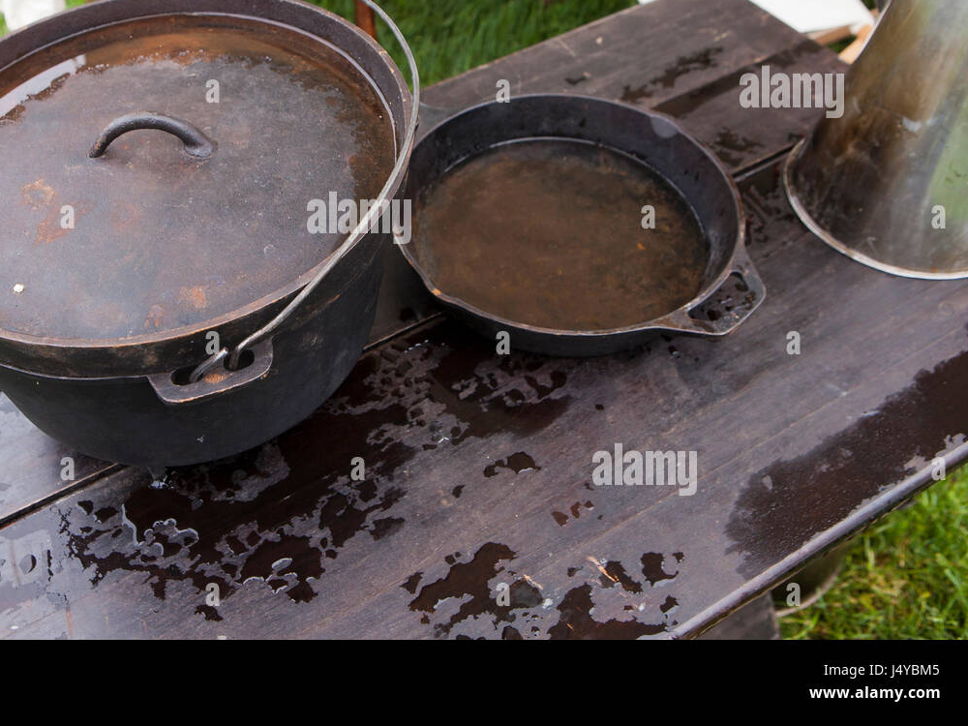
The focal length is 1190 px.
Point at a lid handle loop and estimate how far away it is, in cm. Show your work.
Position in the image: (161, 124)
Edges: (102, 131), (213, 142)
Size in the image = sqrt((213 - 102)**2 + (142 - 131)**2) = 112 px
Physical size ~ 6.5 cm
Depth = focal length * physical size / size in the image = 1190 * 6.5 / 112 = 69.1 cm
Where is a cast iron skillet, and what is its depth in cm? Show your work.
Position in the image: (626, 140)
Edges: (420, 140), (765, 289)
Size in the image = sqrt((765 - 420)**2 + (289 - 140)**2) = 376 px
Physical size ~ 27.4 cm
Depth = focal length * physical size / size in the image = 1190 * 27.4 / 376 = 86.7 cm
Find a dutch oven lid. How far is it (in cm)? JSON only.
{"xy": [143, 176], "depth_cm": 69.7}
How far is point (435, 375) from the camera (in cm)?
81.4
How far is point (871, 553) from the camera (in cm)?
107.8
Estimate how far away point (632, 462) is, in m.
0.760
